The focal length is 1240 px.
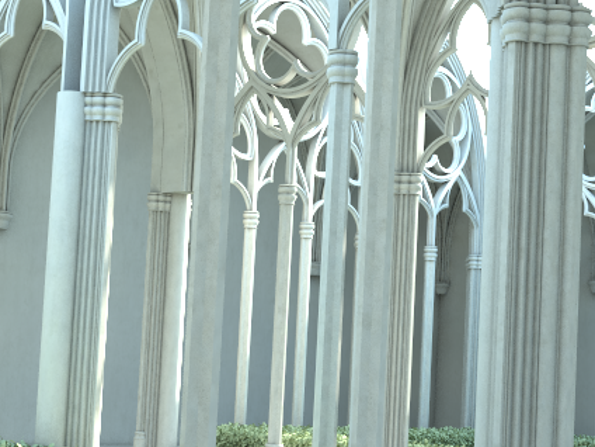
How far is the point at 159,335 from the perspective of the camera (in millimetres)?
16858

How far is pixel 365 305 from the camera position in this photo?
267 inches

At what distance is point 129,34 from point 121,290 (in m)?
5.96

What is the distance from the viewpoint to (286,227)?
15757 mm

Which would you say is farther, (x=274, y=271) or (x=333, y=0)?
(x=274, y=271)

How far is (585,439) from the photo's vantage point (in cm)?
2093

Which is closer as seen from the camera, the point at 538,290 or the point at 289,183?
the point at 538,290

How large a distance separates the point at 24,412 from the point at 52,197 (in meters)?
10.1

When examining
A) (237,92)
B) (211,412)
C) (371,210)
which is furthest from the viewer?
(237,92)

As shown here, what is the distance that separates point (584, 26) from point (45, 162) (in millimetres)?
14102

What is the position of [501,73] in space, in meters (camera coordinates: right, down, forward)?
(1.33, -0.97, 8.32)

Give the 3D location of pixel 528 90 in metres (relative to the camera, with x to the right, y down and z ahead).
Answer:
(1.45, -0.83, 8.02)

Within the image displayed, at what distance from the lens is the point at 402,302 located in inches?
566

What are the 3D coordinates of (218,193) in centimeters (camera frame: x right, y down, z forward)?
(-38, -14, 588)

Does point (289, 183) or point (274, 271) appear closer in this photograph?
point (289, 183)

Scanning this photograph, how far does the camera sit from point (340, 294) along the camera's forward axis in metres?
9.14

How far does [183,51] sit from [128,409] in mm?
7744

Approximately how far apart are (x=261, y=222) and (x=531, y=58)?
1699 cm

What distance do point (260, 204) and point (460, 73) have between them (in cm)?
481

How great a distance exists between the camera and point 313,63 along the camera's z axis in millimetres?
20849

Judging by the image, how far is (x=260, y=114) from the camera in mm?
18688

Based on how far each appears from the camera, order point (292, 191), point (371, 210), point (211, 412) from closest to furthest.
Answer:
point (211, 412) → point (371, 210) → point (292, 191)

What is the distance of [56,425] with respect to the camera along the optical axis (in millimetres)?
10709
